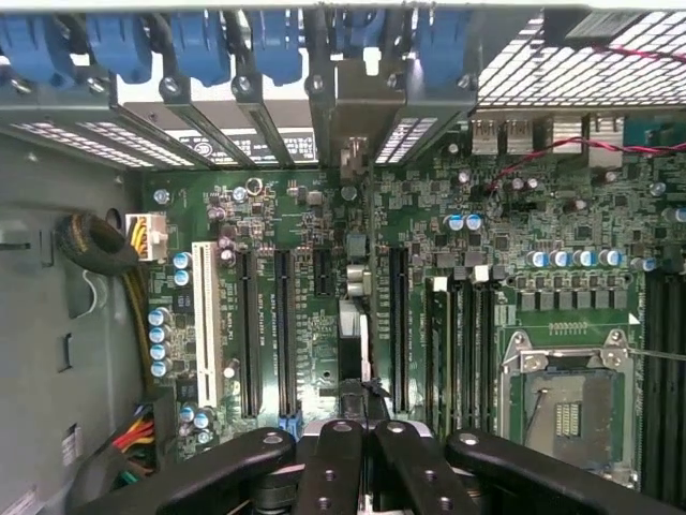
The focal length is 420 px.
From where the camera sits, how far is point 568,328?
233 mm

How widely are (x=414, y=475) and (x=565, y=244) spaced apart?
19.0cm

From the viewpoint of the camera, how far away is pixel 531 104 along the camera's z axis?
187 millimetres

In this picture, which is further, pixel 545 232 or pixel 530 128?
pixel 545 232

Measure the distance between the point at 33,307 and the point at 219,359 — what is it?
93 mm

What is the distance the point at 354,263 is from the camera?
6.94 inches

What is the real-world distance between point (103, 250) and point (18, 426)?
69 mm

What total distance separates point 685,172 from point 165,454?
319 millimetres

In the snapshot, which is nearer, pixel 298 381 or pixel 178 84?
pixel 178 84

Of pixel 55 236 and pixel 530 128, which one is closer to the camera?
pixel 55 236

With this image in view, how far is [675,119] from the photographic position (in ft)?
0.674

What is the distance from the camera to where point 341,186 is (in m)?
0.227

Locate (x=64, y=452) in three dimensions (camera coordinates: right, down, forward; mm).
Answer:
(-111, 76, 167)

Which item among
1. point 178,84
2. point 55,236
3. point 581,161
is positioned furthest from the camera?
point 581,161

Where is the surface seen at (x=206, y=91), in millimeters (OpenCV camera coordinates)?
(-38, -48, 117)

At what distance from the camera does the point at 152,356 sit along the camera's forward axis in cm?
22.1

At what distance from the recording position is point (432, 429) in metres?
0.233

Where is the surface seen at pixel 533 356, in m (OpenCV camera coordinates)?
(0.105, 0.052, 0.231)

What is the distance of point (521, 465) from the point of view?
0.294 ft

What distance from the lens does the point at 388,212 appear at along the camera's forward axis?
0.749 ft

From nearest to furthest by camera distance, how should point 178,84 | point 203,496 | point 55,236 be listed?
point 203,496 → point 178,84 → point 55,236

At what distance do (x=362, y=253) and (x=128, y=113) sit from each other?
0.096 metres

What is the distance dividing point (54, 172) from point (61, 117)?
5.0 centimetres
